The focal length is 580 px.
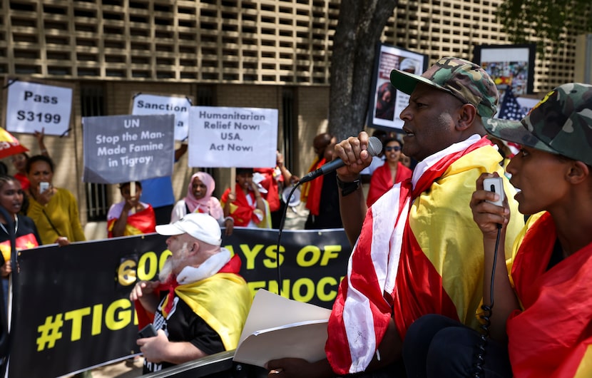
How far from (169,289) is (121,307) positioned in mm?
1066

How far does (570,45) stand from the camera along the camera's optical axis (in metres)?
15.9

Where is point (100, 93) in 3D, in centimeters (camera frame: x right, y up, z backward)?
(-303, 148, -904)

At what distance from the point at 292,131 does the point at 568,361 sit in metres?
10.2

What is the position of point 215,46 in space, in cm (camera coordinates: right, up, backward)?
(-134, 238, -973)

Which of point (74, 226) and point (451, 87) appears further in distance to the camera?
point (74, 226)

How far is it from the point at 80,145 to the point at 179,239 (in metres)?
6.37

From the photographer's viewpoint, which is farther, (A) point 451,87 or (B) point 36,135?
(B) point 36,135

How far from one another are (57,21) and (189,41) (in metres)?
2.09

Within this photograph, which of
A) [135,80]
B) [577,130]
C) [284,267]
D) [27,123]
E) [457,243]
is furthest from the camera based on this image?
[135,80]

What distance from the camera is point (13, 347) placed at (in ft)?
11.8

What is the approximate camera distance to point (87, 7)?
8.37m

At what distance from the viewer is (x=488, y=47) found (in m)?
8.74

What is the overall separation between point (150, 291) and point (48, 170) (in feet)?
8.70

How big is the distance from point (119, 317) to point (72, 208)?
5.21 ft

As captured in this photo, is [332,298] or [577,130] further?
[332,298]

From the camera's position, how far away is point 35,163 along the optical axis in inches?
209

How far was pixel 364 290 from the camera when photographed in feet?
5.84

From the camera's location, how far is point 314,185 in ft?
21.1

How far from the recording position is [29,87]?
5.86m

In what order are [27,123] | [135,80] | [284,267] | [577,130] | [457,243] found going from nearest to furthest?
[577,130]
[457,243]
[284,267]
[27,123]
[135,80]

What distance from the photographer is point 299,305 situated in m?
1.98

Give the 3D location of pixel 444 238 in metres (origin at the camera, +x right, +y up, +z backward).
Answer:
(0.44, -0.15, -1.73)
